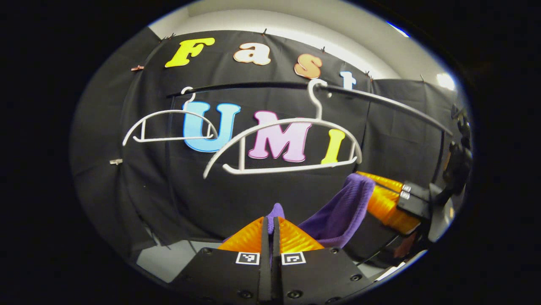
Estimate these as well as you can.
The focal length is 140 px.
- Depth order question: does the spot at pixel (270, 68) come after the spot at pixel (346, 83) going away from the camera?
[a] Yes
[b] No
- b
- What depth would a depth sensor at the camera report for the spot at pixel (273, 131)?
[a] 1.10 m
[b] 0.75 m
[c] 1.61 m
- b
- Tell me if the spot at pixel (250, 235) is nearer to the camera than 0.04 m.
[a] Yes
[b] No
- b
